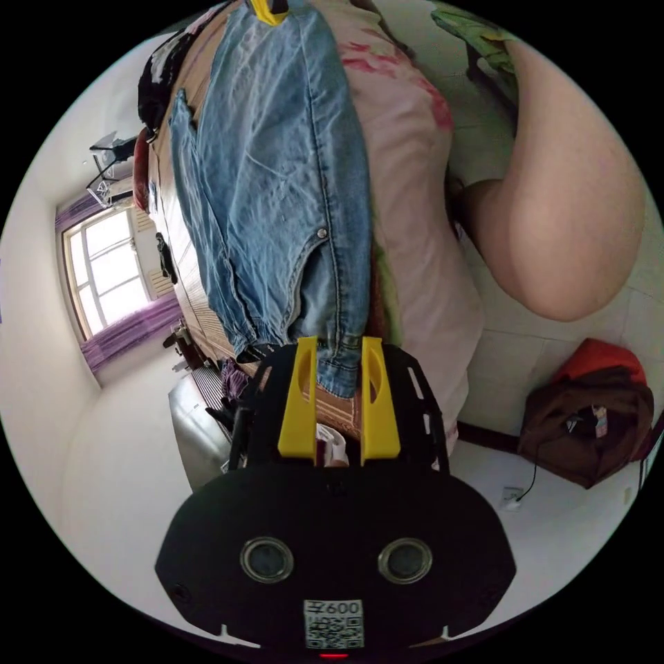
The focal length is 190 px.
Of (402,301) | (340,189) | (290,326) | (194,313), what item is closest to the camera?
(340,189)

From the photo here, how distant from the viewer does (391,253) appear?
0.749 ft

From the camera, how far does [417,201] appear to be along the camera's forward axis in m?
0.213

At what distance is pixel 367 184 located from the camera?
7.29 inches

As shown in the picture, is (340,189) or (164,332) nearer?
(340,189)

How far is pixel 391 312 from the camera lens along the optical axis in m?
0.261

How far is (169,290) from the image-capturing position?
373.9cm

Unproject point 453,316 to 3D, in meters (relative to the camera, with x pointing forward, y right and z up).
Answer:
(0.297, 0.200, 0.038)

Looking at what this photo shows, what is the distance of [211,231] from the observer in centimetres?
48.3

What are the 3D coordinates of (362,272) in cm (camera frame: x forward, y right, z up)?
(23.7, 3.3, 8.2)

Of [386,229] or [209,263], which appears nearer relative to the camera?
[386,229]

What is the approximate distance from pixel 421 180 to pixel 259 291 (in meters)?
0.371

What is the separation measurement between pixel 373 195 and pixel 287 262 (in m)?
0.162

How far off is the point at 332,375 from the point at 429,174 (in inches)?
14.03

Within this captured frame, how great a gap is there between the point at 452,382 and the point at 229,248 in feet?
2.003

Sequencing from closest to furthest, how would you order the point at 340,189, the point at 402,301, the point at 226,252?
1. the point at 340,189
2. the point at 402,301
3. the point at 226,252

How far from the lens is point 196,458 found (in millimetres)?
1213

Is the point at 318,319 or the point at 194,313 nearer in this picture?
the point at 318,319

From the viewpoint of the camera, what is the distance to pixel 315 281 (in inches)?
10.46

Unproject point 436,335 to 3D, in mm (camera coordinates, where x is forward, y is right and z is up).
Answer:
(293, 163, 4)

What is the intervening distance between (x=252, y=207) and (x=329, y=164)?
202 mm

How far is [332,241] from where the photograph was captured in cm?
22.8

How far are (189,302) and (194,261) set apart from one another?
0.693 m
